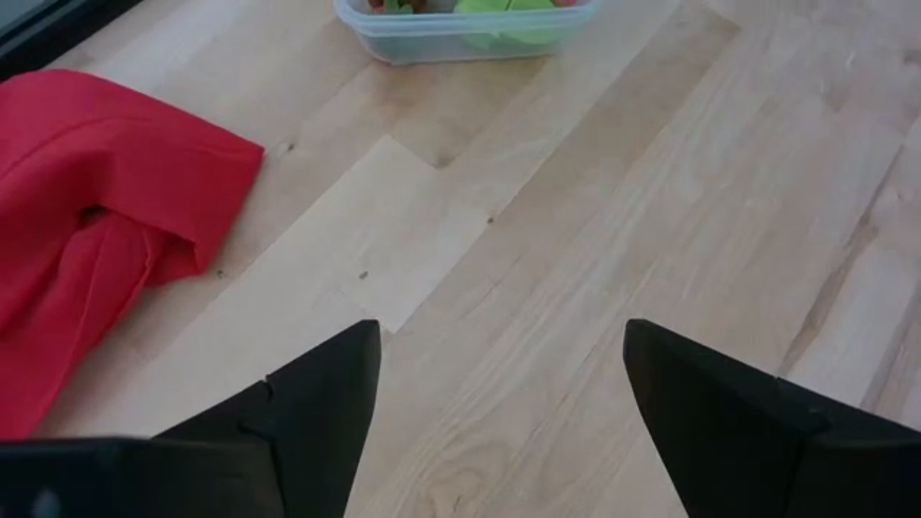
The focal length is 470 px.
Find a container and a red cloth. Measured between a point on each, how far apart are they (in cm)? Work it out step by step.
Container: at (439, 36), depth ~ 29.6 cm
Red cloth: at (125, 177), depth ~ 23.7 cm
Difference across the image ~ 18.8 cm
Depth difference = 29.6 - 23.7 = 5.9 cm
Straight-line distance = sqrt(difference across the image**2 + depth difference**2) = sqrt(18.8**2 + 5.9**2) = 19.7 cm
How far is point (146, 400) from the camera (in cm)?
24.8
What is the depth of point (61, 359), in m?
0.23
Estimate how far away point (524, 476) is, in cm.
24.6
